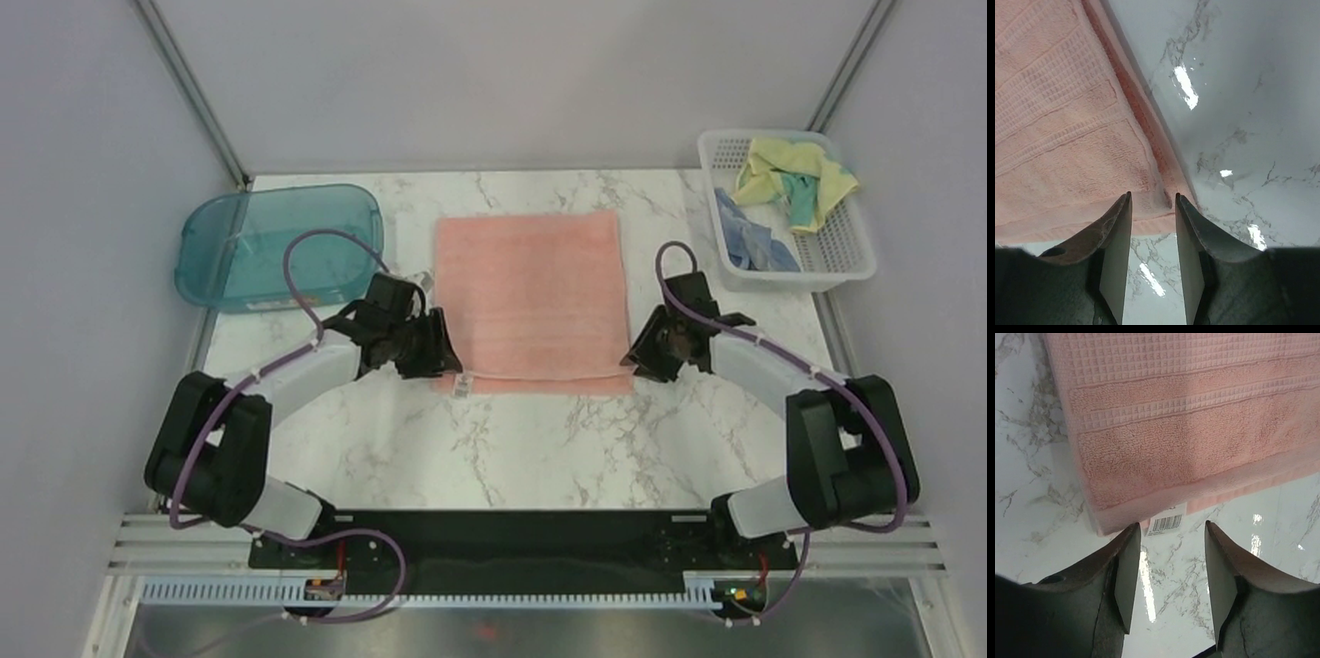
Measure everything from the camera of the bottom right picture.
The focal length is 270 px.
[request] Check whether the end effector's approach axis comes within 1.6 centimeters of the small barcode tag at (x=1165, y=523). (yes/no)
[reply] no
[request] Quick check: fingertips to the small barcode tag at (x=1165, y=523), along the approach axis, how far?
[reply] 2.8 centimeters
